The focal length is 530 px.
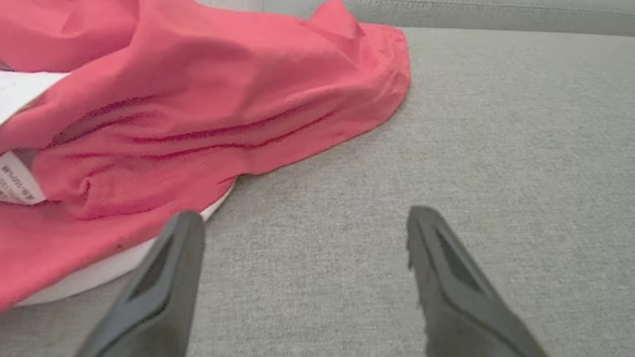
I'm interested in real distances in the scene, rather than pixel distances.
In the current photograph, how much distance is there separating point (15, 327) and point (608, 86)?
38.2 cm

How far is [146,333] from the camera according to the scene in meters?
0.077

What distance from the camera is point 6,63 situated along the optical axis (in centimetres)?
24.5

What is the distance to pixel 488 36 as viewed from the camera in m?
0.448

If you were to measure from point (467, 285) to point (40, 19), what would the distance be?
25.5 cm

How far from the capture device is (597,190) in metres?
0.270

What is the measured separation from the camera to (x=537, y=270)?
0.225 metres

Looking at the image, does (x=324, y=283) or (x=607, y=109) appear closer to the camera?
(x=324, y=283)

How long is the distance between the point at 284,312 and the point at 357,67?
0.593 feet

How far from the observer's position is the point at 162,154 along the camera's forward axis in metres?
0.227

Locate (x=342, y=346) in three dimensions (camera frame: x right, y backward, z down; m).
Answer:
(0.009, -0.191, 0.061)

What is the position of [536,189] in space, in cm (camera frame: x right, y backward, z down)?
(11.0, -26.6, 0.5)

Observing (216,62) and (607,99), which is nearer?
(216,62)

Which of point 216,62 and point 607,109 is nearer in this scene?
point 216,62

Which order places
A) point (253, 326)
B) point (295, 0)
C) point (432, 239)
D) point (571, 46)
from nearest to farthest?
point (432, 239) < point (253, 326) < point (571, 46) < point (295, 0)

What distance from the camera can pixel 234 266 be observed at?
213 millimetres

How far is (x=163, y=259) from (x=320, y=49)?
0.218 metres

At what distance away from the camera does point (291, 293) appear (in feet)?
0.676

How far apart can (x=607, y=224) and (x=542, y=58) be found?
0.636ft

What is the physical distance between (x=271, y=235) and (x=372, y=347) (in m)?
0.065

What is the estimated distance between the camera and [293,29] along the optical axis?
0.311 meters

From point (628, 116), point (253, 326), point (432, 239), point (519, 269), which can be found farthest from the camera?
point (628, 116)

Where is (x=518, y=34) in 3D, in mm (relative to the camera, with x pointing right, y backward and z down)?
(176, -464, -126)
